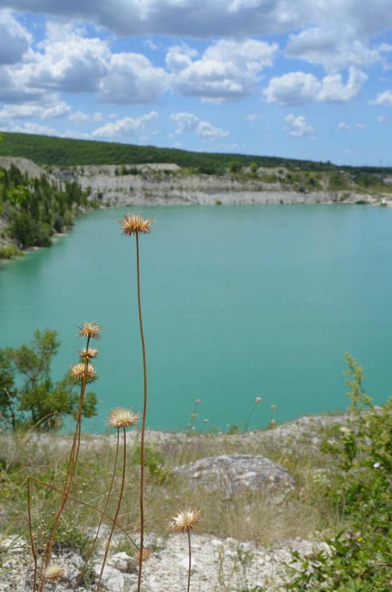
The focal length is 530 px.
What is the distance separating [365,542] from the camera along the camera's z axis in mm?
2964

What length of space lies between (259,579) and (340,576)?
0.52m

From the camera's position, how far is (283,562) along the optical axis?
3.08m

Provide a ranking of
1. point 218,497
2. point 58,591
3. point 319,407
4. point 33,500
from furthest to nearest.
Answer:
point 319,407 > point 218,497 > point 33,500 > point 58,591

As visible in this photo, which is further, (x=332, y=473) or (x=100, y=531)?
(x=332, y=473)

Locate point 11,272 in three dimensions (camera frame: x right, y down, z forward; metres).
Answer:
(-13.43, -1.67, 38.92)

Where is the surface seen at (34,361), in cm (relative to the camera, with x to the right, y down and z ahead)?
(-359, 145, 1188)

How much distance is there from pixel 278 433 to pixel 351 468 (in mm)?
5979

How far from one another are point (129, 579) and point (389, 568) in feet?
4.66

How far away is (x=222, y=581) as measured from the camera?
3039 mm

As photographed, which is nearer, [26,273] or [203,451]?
[203,451]

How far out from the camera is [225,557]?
11.3 ft

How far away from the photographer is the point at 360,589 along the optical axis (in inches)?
103

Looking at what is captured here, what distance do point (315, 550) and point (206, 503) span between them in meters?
1.23

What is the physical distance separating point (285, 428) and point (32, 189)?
65.8 meters

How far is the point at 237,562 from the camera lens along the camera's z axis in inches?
133

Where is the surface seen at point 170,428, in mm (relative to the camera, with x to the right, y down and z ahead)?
(-600, 3128, 12485)

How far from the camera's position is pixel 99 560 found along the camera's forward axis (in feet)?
10.2

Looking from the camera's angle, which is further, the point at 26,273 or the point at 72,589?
the point at 26,273

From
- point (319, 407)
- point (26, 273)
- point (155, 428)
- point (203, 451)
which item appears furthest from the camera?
point (26, 273)

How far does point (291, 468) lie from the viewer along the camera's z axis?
6.48 metres

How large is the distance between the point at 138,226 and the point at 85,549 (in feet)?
8.05

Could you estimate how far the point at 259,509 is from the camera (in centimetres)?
402
